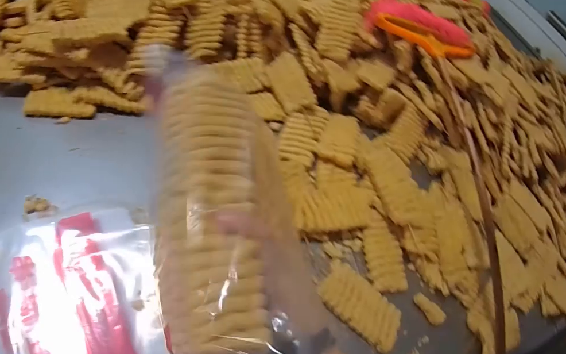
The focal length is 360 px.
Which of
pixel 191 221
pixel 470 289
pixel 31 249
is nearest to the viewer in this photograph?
pixel 191 221

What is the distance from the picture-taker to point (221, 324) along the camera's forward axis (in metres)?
0.285

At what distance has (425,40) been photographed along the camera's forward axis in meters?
0.792

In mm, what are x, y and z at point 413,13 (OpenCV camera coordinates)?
(332, -426, 788)

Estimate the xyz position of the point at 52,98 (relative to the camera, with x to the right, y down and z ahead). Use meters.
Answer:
(-0.457, -0.182, 0.599)

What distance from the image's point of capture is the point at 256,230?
1.149ft

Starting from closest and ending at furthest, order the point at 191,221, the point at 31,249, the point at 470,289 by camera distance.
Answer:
the point at 191,221, the point at 31,249, the point at 470,289

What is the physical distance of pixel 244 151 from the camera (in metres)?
0.394

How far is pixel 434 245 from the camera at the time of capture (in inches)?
25.50

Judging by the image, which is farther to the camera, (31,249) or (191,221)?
(31,249)

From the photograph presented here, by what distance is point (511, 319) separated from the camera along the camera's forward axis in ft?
1.973

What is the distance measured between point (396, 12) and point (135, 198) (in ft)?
2.375

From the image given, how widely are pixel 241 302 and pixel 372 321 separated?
1.018 feet

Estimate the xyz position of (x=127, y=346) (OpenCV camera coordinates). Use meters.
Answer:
(-0.208, 0.221, 0.401)

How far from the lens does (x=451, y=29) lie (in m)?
0.819

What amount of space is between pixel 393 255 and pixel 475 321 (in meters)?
0.226

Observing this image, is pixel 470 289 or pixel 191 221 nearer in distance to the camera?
pixel 191 221

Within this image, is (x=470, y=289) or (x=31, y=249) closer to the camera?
(x=31, y=249)

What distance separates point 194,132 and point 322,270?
12.74 inches

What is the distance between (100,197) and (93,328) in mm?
217

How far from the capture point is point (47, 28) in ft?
1.800

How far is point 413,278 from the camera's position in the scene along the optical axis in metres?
0.624

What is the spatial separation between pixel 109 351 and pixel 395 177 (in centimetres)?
57.8
